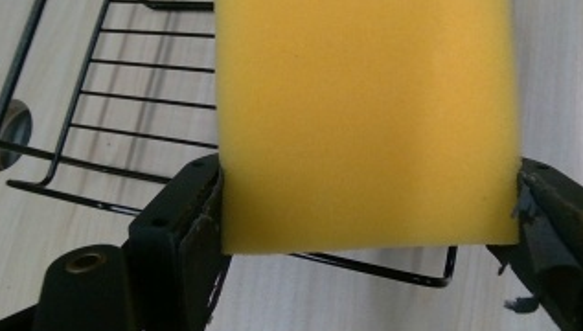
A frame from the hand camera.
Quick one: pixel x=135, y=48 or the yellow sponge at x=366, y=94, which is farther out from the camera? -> pixel x=135, y=48
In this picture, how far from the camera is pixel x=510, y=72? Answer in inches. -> 3.3 inches
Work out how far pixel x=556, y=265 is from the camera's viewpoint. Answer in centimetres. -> 6.8 centimetres
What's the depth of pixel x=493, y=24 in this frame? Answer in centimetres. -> 8.1 centimetres
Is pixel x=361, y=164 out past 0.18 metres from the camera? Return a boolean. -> false
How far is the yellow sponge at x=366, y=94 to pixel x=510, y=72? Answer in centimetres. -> 3.2 centimetres
